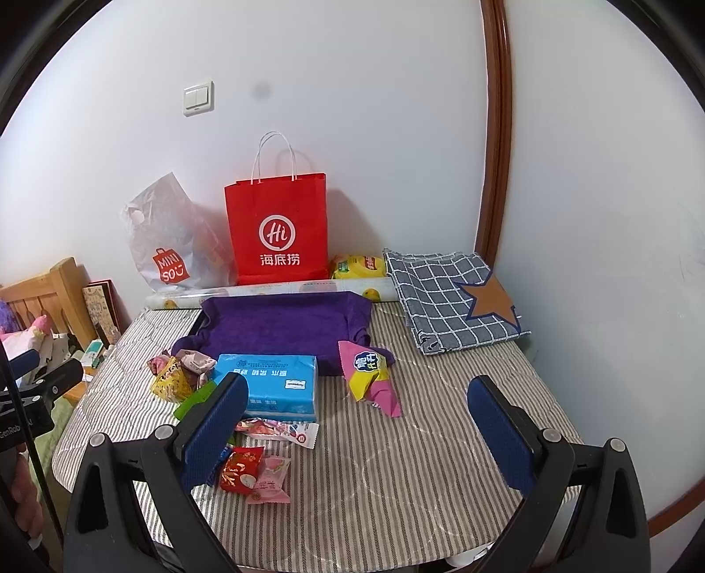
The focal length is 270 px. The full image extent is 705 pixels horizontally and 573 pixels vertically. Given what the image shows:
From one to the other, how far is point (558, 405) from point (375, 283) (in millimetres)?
465

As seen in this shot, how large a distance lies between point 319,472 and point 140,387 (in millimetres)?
358

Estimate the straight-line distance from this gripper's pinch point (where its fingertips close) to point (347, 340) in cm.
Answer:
36.3

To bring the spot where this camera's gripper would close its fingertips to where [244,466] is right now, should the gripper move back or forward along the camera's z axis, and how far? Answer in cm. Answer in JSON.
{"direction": "forward", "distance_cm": 12.4}

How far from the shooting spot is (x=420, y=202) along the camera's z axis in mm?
696

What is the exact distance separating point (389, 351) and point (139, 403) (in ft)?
1.495

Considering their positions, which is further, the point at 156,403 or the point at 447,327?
the point at 447,327

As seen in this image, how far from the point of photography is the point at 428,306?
1.782 feet

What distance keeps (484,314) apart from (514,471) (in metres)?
0.525

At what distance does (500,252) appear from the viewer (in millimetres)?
712

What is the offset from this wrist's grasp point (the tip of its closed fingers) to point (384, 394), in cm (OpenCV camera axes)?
(3.5, 9.3, 22.6)

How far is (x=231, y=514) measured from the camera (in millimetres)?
214

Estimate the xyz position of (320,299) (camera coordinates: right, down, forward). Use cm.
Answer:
(-8.2, -0.1, 58.5)

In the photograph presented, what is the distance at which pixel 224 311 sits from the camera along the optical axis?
1.820 feet

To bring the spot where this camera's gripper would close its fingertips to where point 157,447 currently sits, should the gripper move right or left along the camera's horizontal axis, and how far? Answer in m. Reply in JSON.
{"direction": "left", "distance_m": 0.059}

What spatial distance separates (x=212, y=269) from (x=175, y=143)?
37.6cm

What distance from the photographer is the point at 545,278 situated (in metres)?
0.519

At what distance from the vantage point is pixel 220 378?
327 millimetres

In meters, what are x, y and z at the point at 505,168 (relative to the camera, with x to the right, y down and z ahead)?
(0.404, -0.363, 0.605)

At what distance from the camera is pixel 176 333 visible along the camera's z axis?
0.498m

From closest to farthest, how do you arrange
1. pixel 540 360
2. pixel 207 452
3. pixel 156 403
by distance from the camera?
pixel 207 452 < pixel 156 403 < pixel 540 360

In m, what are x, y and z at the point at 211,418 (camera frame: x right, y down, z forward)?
(-0.049, 0.040, 0.075)

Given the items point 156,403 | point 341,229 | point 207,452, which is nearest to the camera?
point 207,452

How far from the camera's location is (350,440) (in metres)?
0.325

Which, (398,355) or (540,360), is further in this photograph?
(540,360)

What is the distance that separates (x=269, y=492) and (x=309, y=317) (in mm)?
367

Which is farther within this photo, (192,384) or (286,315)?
(286,315)
